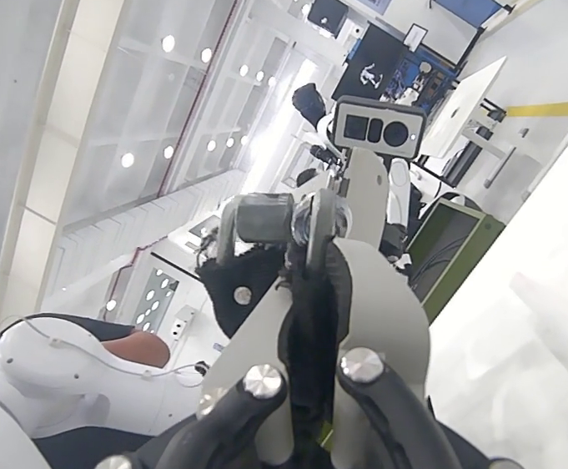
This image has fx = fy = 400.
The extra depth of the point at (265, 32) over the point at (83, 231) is 0.8 meters.
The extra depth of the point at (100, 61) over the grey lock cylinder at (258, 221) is 4.0 meters.
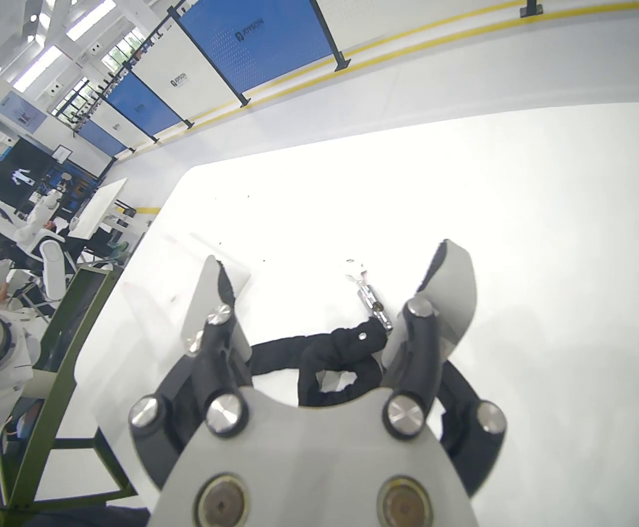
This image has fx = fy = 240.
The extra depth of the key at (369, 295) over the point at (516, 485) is 0.1 meters.
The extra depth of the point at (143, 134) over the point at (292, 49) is 1.7 meters.
